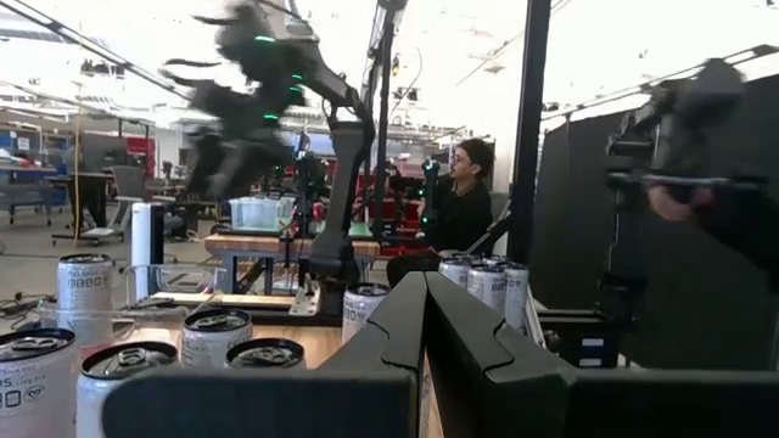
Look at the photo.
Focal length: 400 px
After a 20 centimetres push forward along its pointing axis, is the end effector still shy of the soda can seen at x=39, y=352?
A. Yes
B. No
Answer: B
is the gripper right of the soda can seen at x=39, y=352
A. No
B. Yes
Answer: B
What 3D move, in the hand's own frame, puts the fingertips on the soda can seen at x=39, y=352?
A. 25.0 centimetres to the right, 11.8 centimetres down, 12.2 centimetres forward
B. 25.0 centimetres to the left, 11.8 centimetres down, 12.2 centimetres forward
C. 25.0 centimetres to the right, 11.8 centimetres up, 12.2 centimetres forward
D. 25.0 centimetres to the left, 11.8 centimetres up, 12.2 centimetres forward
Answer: B
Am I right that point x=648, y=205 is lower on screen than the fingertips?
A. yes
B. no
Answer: B
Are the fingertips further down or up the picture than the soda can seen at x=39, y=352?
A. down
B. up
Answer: B
